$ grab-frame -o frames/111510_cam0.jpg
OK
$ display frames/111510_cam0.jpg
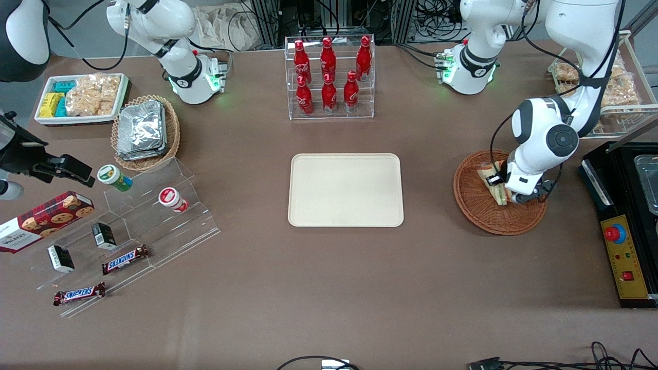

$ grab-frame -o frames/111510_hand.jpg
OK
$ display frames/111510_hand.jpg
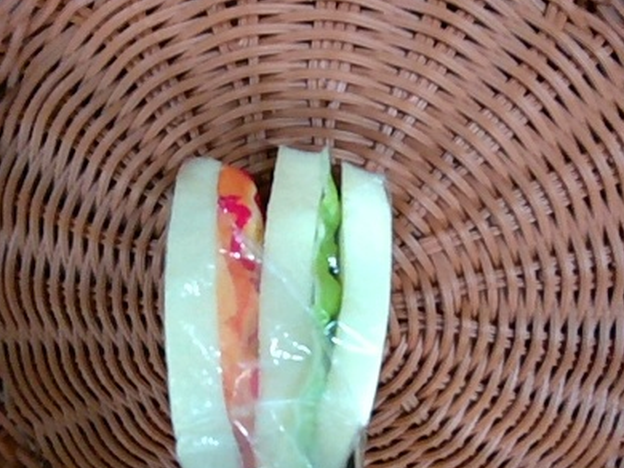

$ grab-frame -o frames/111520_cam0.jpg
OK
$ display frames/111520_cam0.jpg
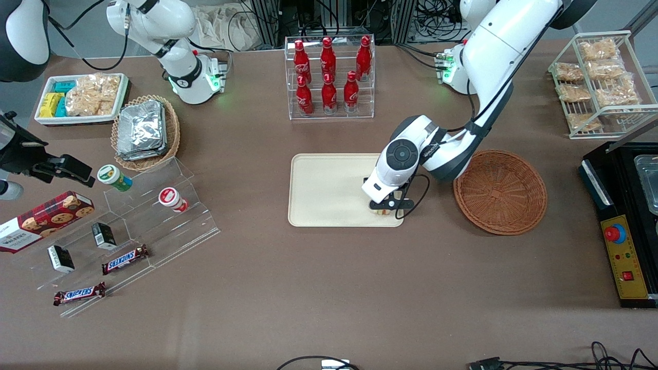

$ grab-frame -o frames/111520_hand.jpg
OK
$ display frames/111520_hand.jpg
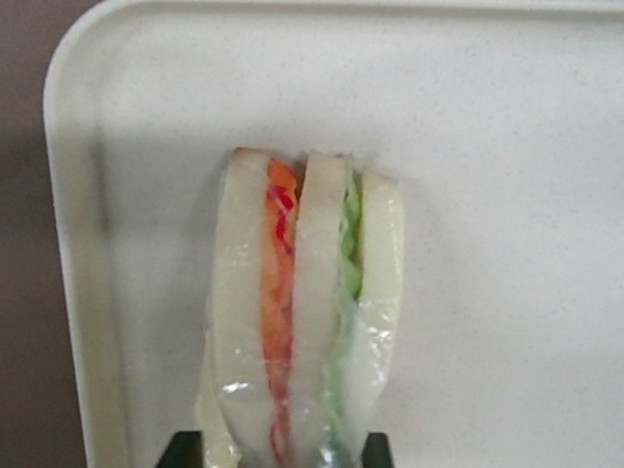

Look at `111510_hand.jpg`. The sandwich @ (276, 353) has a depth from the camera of 5 inches.
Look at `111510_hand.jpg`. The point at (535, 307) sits 7 inches from the camera.
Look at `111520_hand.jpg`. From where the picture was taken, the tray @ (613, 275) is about 8 inches away.
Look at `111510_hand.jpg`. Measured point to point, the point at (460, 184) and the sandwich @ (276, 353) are 3 inches apart.
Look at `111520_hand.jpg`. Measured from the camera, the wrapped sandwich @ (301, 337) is 6 inches away.
